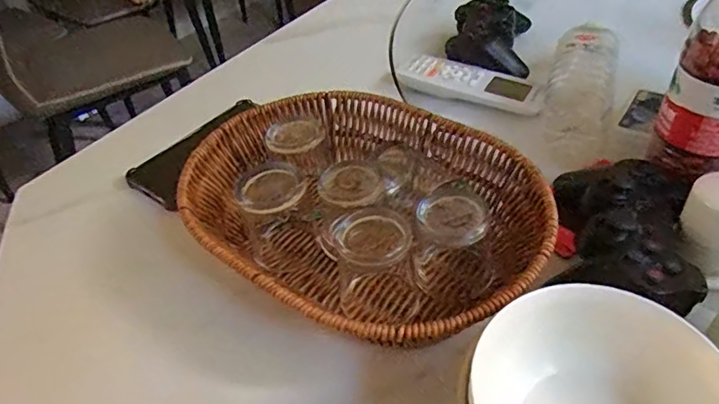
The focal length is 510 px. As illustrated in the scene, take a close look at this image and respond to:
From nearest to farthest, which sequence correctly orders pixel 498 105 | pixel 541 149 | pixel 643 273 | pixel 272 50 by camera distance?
pixel 643 273 → pixel 541 149 → pixel 498 105 → pixel 272 50

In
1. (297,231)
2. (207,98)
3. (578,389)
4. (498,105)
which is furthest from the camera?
(207,98)

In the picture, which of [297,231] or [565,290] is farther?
[297,231]

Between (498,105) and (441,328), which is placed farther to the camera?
(498,105)

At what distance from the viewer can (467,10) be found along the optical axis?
0.652 m

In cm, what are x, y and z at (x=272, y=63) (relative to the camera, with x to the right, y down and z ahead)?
(-11.7, -18.7, 69.5)

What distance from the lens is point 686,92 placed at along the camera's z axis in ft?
1.139

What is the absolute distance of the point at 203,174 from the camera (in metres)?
0.407

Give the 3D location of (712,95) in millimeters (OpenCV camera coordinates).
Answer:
(233, -71, 335)

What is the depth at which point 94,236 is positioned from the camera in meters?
0.462

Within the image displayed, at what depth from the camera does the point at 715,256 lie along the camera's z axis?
1.066ft

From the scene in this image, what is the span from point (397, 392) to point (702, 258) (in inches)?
8.53

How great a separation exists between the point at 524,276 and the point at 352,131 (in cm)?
22.6

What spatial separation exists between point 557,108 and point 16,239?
492mm

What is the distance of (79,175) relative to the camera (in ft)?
1.704

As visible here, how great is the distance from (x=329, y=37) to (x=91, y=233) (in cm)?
42.0

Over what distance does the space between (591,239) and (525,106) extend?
20.7cm

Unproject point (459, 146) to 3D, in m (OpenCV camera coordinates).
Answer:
(0.080, -0.044, 0.408)

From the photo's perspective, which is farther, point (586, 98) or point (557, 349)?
point (586, 98)

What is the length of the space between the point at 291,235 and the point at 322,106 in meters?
0.126

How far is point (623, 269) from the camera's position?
314 millimetres

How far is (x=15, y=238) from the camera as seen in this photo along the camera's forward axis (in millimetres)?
468

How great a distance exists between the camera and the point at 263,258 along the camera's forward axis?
39.7 cm
